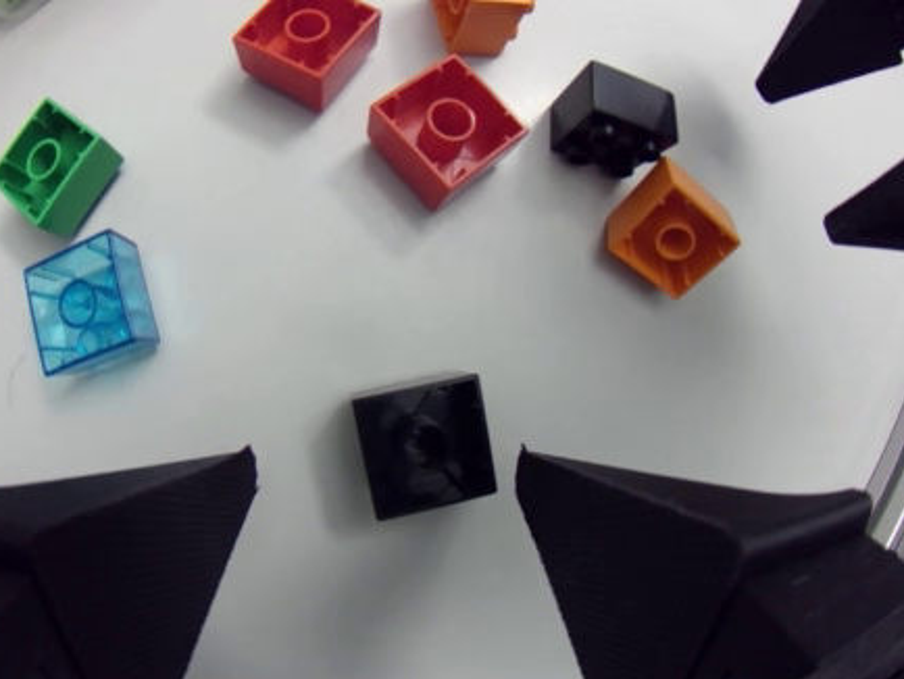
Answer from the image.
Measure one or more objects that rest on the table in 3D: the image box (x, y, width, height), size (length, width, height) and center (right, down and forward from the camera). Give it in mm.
translucent blue toy block: [25, 229, 133, 148]; [36, 34, 22]; [-97, -9, 104] mm
black toy block: [550, 62, 129, 115]; [35, 27, 31]; [51, -66, 136] mm
orange toy block: [608, 158, 134, 140]; [37, 25, 35]; [68, -31, 137] mm
red toy block: [369, 56, 158, 154]; [38, 34, 22]; [-2, -59, 127] mm

